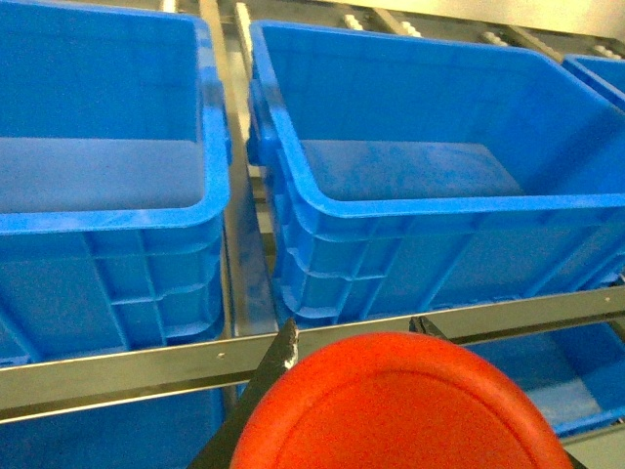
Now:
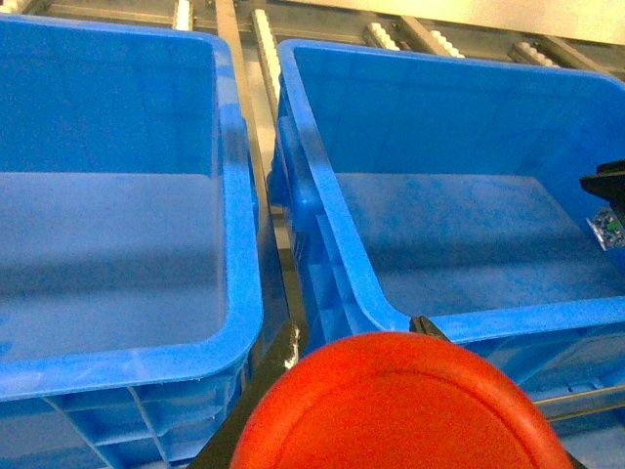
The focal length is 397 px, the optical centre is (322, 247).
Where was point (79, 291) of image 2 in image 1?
hidden
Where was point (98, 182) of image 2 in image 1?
[98, 146]
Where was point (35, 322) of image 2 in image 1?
hidden
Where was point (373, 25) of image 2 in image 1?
[347, 17]
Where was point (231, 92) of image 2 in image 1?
[209, 58]
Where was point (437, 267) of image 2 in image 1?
hidden
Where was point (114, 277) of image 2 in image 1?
hidden
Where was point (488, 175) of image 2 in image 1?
[442, 143]
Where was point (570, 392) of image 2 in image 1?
[494, 303]
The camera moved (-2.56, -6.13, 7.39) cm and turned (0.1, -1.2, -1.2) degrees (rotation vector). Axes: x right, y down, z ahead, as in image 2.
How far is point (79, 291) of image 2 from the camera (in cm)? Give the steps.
Match in image 1: hidden, so can't triangulate
Estimated depth ≈ 34.4 cm
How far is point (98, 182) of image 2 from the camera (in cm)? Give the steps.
Match in image 1: (98, 146)
Lens distortion: small
With the camera's turn undone = (98, 146) rotated by (-0.1, 1.2, 1.2) degrees = (111, 143)
Shift in y = 143 - 182 = -39 px
Pixels from centre = 143 - 247 = -104 px
Depth = (focal length × move down - pixels from centre × move ahead) / shift = (397 × (-6.13) - (-104) × 7.39) / (-39) = (-2433.61 - (-768.56)) / (-39) = -1665.05 / (-39) = 42.7 cm
